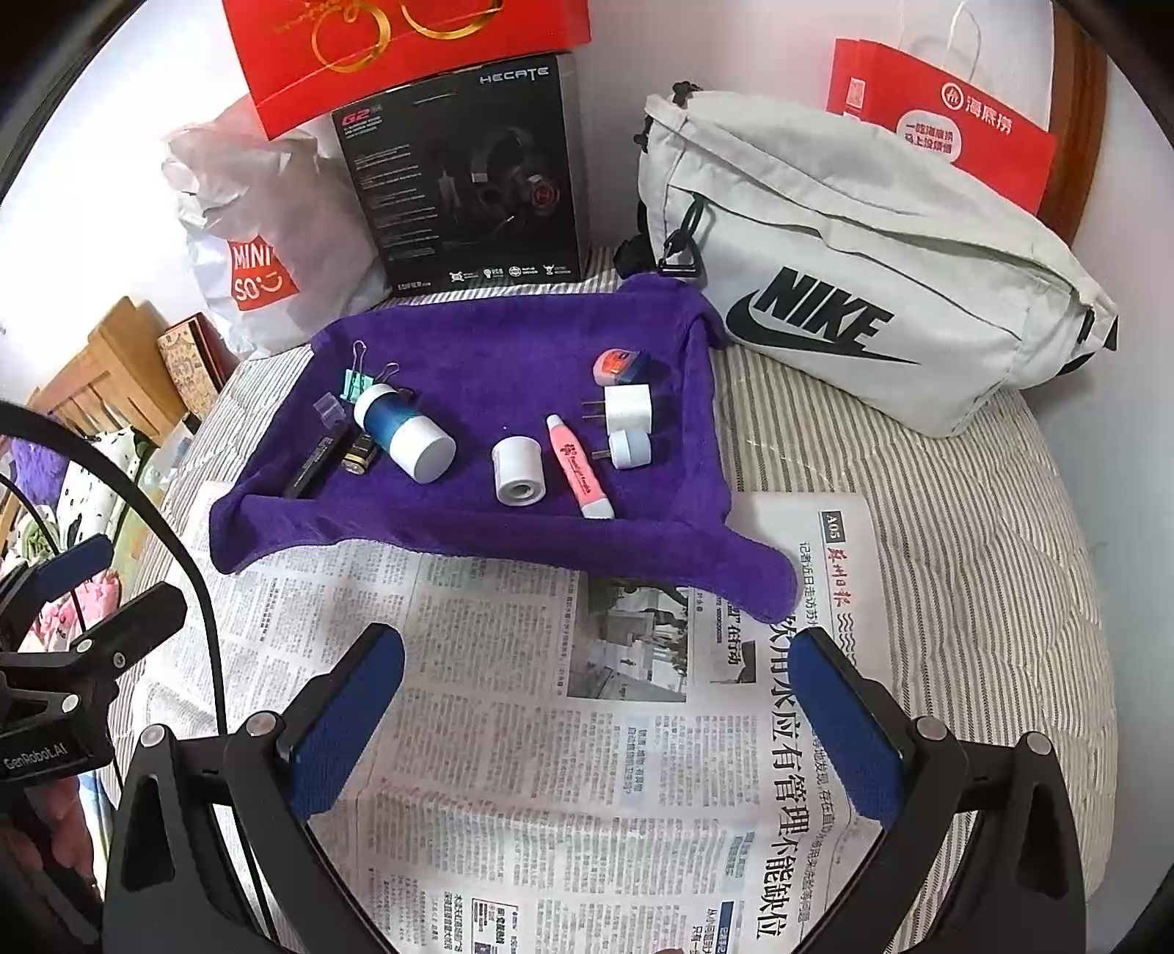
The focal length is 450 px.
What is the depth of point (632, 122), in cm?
32.3
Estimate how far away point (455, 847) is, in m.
0.16
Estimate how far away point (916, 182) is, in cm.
19.9
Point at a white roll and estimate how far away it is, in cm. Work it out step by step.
Position in the image: (519, 470)
Opposite edges: (493, 474), (542, 469)
Apparent span = sqrt((542 - 493)^2 + (474 - 469)^2) = 49 px
Real span: about 2.8 cm
Distance from the camera = focal length * real span / apparent span = 450 * 2.8 / 49 = 25.7 cm
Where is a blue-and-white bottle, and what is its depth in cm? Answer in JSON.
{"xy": [402, 432], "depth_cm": 26.1}
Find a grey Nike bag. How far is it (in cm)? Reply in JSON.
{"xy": [843, 265], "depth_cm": 23.2}
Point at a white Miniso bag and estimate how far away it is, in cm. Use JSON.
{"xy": [257, 235], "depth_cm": 25.6}
